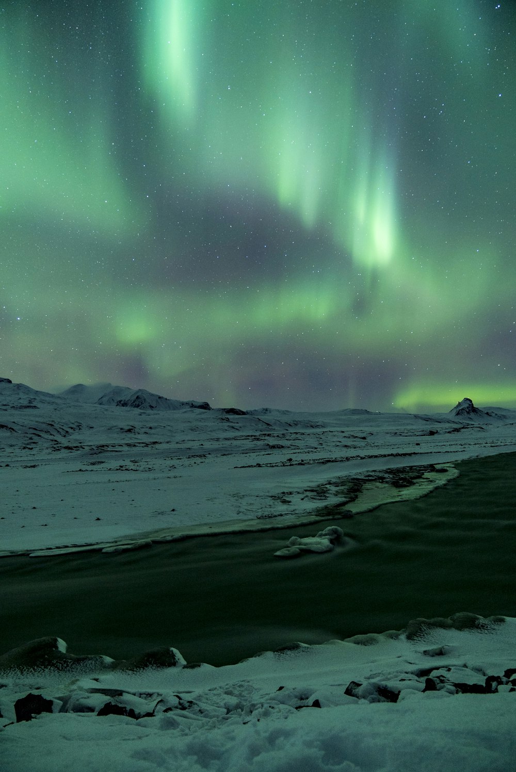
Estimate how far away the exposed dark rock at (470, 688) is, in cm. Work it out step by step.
Endpoints: (455, 687), (486, 688)
Physical size ≈ 15.4 cm
Size in the image = √((486 − 455)² + (688 − 687)²) = 31 px
Focal length ≈ 400 px
Depth = focal length × physical size / size in the image = 400 × 15.4 / 31 = 198.7 cm
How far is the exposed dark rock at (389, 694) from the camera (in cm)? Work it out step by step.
Endpoints: (376, 690), (398, 698)
Physical size ≈ 11.5 cm
Size in the image = √((398 − 376)² + (698 − 690)²) = 23 px
Depth = focal length × physical size / size in the image = 400 × 11.5 / 23 = 200.0 cm
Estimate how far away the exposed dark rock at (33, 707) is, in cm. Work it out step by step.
Endpoints: (15, 713), (52, 700)
Physical size ≈ 19.2 cm
Size in the image = √((52 − 15)² + (713 − 700)²) = 39 px
Depth = focal length × physical size / size in the image = 400 × 19.2 / 39 = 196.9 cm
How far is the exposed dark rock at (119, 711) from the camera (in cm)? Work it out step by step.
Endpoints: (97, 712), (136, 716)
Physical size ≈ 19.1 cm
Size in the image = √((136 − 97)² + (716 − 712)²) = 39 px
Depth = focal length × physical size / size in the image = 400 × 19.1 / 39 = 195.9 cm
